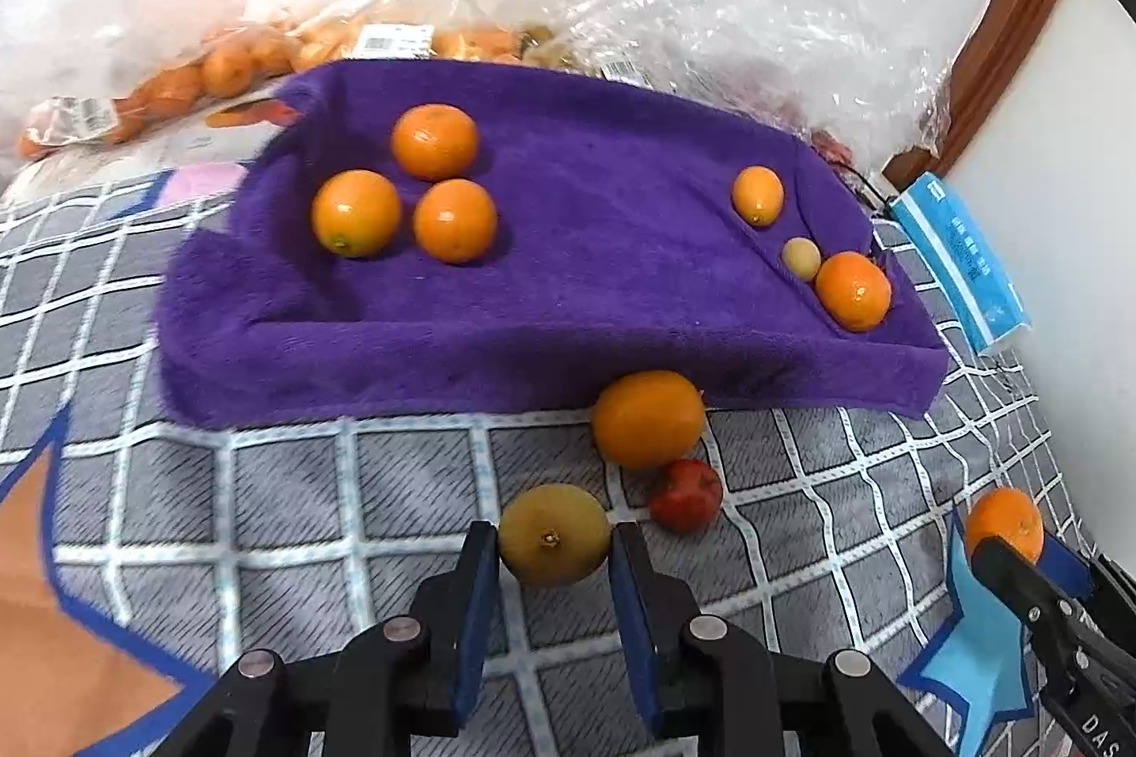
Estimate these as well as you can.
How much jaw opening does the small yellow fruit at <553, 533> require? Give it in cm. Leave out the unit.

2.7

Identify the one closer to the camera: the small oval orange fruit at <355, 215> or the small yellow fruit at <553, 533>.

small yellow fruit

